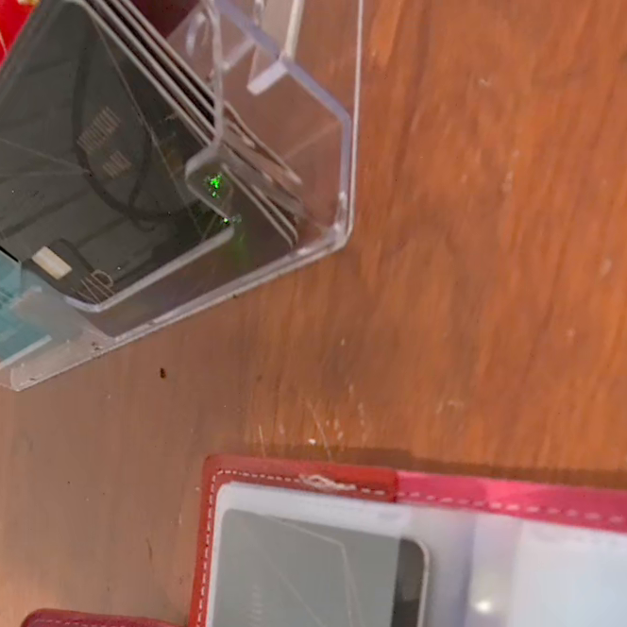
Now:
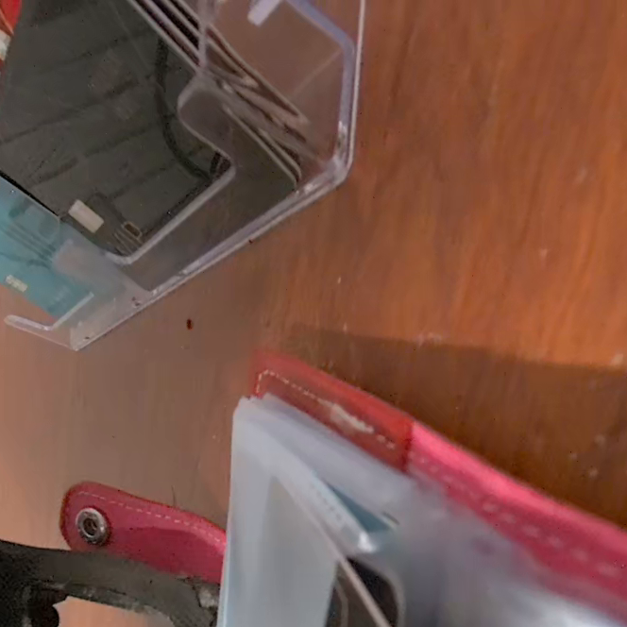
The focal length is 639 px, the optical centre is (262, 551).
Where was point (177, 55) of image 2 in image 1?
[179, 118]
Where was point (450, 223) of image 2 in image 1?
[466, 297]
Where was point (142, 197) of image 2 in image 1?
[111, 245]
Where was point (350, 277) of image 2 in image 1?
[355, 339]
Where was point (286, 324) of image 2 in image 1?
[281, 380]
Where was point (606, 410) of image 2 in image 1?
out of view
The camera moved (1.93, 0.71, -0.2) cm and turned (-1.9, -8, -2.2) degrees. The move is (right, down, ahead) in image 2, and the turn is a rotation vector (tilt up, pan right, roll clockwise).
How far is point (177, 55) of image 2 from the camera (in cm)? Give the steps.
In image 1: (179, 118)
Lens distortion: small, but non-square pixels can throw off triangulation
Estimated depth ≈ 11.2 cm
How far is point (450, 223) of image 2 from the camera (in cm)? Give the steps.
In image 1: (466, 297)
Lens distortion: small, but non-square pixels can throw off triangulation
Estimated depth ≈ 9.8 cm
